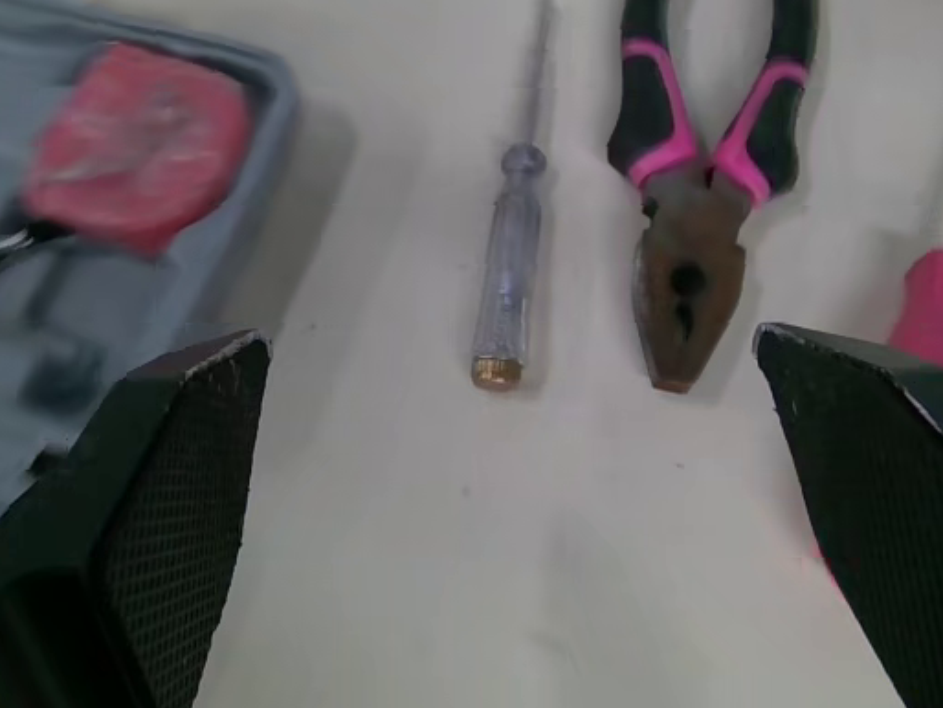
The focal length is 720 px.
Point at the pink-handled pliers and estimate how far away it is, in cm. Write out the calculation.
Position in the image: (699, 197)
Edge pixels: (610, 143), (796, 164)
Span in the image = √((796 - 610)² + (164 - 143)²) = 187 px
Actual span ≈ 4.7 cm
Depth = focal length × actual span / span in the image = 720 × 4.7 / 187 = 18.1 cm
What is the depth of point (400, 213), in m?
0.195
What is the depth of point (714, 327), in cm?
17.1
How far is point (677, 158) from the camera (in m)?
0.181
